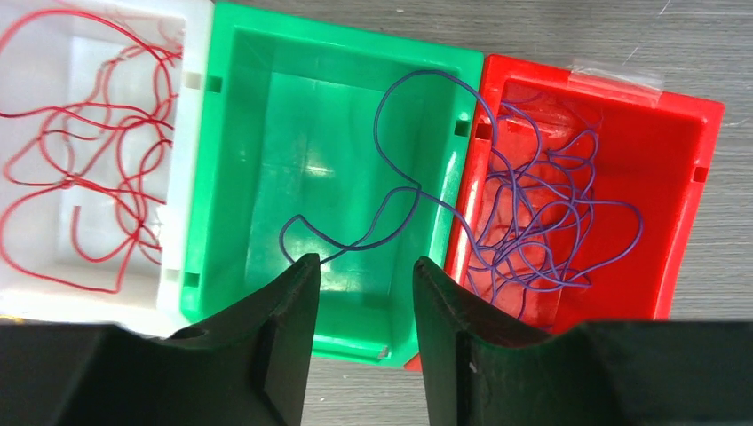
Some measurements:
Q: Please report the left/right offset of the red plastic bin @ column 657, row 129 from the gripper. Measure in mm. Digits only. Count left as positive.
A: -155
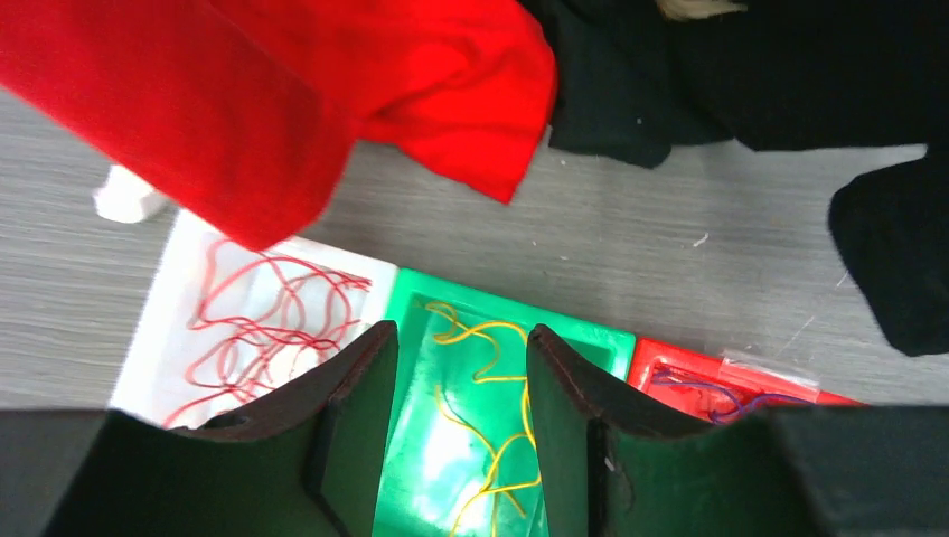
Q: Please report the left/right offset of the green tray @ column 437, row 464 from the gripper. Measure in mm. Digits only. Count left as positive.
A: +17
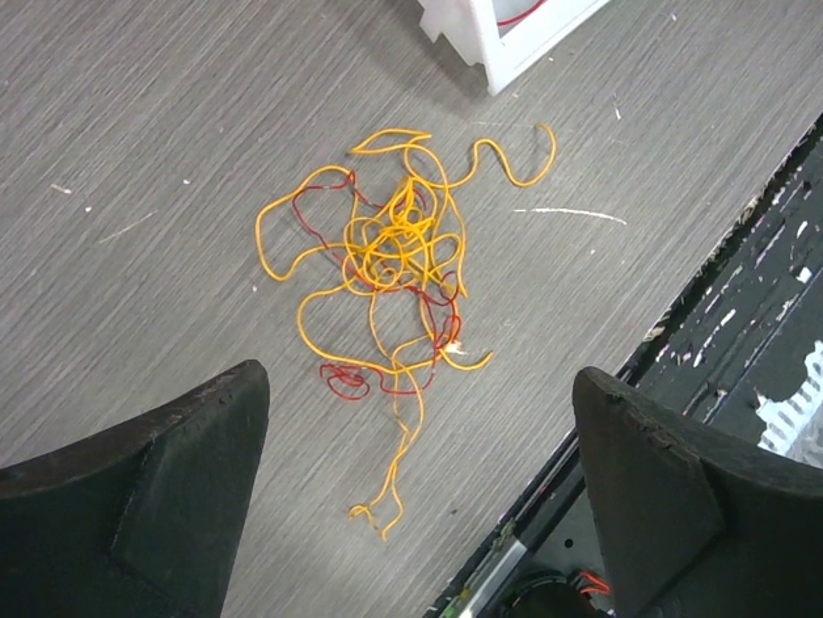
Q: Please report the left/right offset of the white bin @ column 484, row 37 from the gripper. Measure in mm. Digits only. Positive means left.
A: -32
